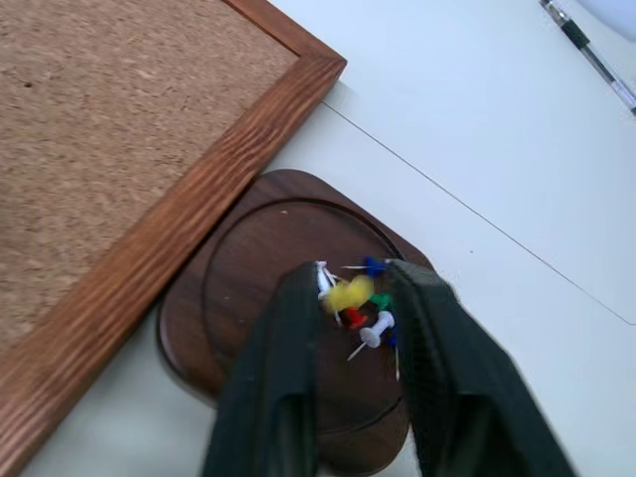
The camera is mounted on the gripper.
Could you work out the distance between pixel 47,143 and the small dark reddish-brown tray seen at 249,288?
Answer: 3.0 in
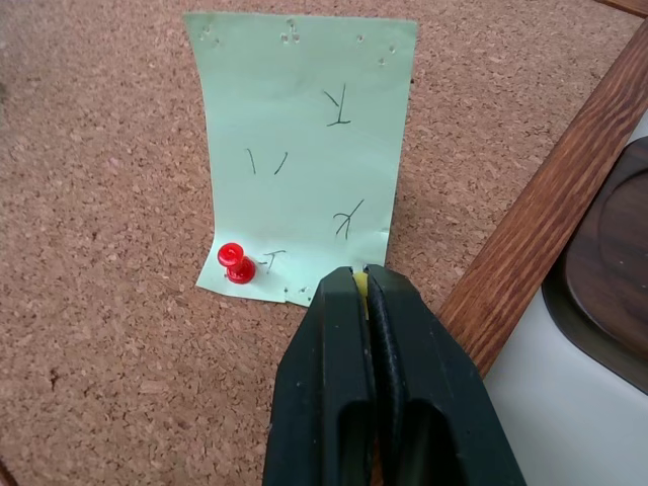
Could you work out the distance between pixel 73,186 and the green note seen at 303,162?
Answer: 3.1 in
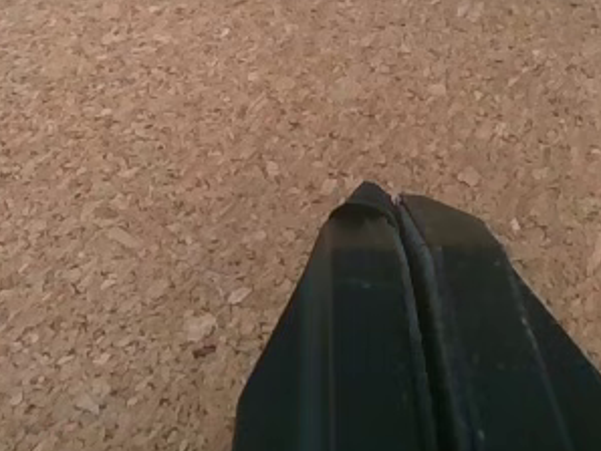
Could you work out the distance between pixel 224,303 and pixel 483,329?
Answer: 1.8 in
